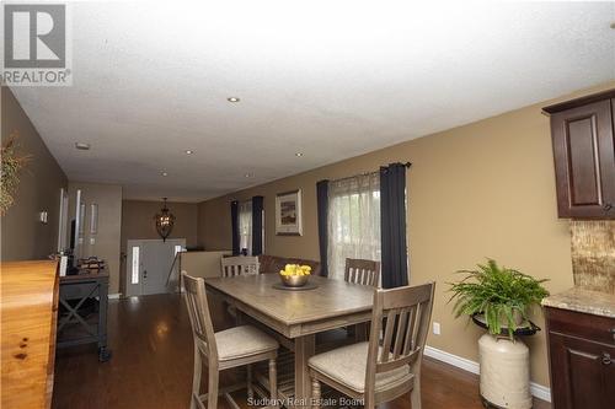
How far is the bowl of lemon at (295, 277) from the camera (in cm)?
271.4
